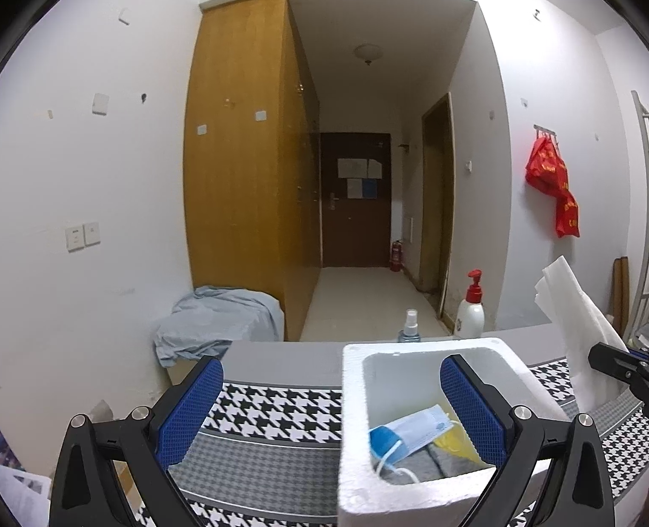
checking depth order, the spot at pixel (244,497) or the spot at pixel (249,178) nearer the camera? the spot at pixel (244,497)
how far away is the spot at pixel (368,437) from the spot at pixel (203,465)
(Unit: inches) 10.3 in
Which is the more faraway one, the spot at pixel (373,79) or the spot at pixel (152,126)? the spot at pixel (373,79)
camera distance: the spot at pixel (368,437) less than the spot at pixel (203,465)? yes
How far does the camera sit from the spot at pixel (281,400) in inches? 15.0 in
